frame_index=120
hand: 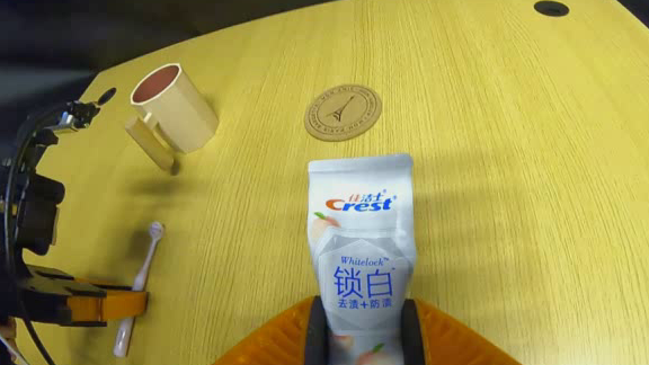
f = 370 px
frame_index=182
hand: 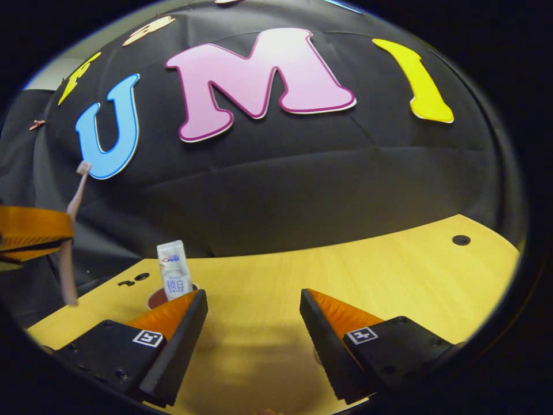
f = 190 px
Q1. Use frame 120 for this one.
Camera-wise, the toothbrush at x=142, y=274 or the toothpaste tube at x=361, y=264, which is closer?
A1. toothpaste tube

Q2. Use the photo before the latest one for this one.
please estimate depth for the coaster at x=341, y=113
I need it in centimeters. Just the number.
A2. 42.0

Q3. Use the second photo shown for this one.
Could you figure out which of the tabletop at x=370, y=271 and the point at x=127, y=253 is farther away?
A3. point at x=127, y=253

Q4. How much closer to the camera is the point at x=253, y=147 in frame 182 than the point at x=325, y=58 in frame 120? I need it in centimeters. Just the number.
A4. 16.6

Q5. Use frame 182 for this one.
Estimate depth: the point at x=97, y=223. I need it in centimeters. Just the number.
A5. 44.5

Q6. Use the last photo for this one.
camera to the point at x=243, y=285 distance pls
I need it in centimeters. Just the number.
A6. 35.6

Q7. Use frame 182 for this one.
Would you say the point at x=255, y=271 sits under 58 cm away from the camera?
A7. Yep.

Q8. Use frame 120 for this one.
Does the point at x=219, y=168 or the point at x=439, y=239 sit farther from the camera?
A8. point at x=219, y=168

